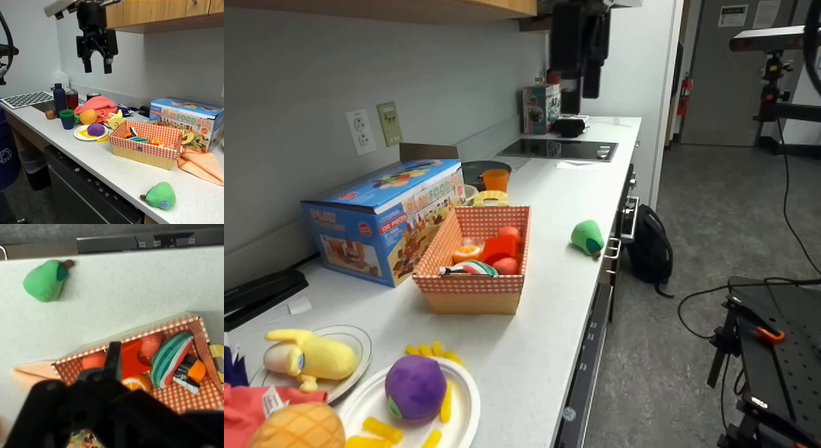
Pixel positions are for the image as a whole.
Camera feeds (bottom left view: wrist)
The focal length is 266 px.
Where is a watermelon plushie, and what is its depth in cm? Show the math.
Position in the image: (169, 360)
Edges: (158, 350), (180, 363)
Size in pixels = √((180 - 158)² + (363 - 350)²) = 26 px
Real size ≈ 4.7 cm
Depth = focal length × real size / size in pixels = 266 × 4.7 / 26 = 48.1 cm
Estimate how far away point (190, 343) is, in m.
0.50
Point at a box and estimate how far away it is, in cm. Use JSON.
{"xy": [213, 361], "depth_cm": 43.9}
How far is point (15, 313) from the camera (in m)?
0.54
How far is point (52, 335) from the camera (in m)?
0.55
